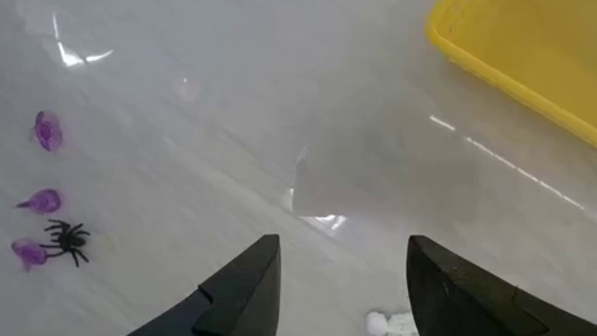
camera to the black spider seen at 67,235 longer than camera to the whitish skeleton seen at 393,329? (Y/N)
Y

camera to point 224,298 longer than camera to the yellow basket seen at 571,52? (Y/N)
N

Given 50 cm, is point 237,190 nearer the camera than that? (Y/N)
Y

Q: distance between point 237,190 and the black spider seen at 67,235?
11.7 cm

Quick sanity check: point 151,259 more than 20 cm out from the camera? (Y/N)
Y

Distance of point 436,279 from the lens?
8.5 cm

